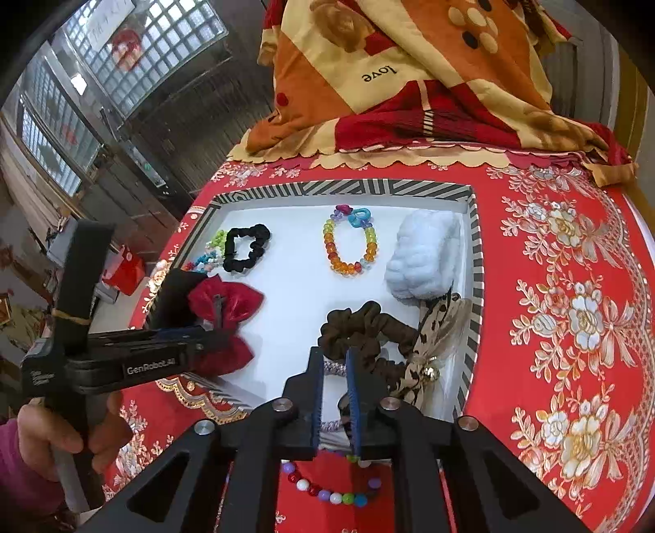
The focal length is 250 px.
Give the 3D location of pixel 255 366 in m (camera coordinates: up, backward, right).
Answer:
(-0.068, -0.213, -0.067)

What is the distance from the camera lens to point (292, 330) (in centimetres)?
21.9

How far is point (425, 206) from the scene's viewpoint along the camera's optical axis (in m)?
0.23

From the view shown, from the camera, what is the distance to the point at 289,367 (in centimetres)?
20.3

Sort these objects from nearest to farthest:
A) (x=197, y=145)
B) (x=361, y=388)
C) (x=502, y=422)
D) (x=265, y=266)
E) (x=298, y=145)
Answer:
(x=361, y=388) < (x=502, y=422) < (x=265, y=266) < (x=298, y=145) < (x=197, y=145)

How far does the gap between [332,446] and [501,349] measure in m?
0.14

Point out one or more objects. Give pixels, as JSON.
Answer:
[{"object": "multicolour bead bracelet", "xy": [330, 495]}]

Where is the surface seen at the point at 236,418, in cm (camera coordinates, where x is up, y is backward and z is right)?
(-11.4, -19.5, -8.4)

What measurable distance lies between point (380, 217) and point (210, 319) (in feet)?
0.67

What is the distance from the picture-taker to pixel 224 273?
28.4cm

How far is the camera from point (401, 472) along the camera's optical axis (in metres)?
0.05

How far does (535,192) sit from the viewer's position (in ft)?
0.68

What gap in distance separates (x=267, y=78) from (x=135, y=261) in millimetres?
2153

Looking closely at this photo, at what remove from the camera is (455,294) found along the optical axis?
0.558ft

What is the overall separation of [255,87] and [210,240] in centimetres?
51.4

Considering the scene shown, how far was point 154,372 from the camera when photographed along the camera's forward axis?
0.12m

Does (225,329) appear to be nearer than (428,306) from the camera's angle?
No
